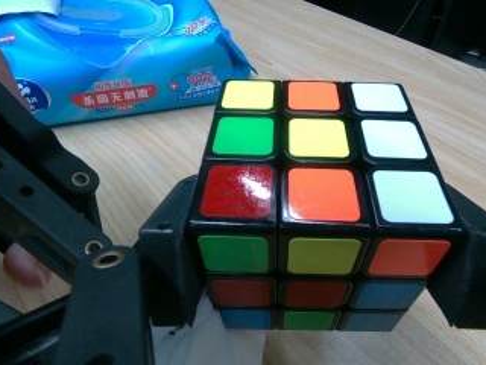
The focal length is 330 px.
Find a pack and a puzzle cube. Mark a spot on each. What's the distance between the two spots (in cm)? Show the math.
Pack: at (114, 61), depth ~ 23.9 cm
Puzzle cube: at (319, 189), depth ~ 7.7 cm
Difference across the image ~ 15.5 cm
Depth difference = 23.9 - 7.7 = 16.2 cm
Total distance = sqrt(difference across the image**2 + depth difference**2) = sqrt(15.5**2 + 16.2**2) = 22.4 cm
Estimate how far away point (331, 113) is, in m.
0.10
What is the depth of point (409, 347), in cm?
15.5
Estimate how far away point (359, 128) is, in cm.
9.1
